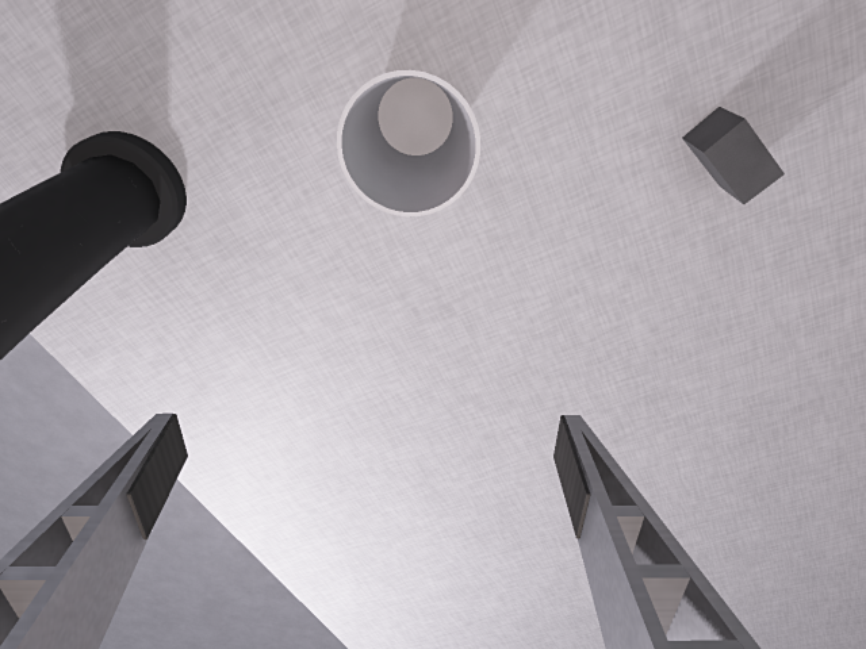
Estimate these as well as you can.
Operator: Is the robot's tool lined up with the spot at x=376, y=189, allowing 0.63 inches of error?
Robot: no
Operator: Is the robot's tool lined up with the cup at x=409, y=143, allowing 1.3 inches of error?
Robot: yes
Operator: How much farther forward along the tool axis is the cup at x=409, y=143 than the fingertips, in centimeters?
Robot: approx. 34.4 centimeters
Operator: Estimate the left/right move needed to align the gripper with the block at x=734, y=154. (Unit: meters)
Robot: 0.229 meters right
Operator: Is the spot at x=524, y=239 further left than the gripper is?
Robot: no
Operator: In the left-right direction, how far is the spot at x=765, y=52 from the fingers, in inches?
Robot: 10.0 inches right
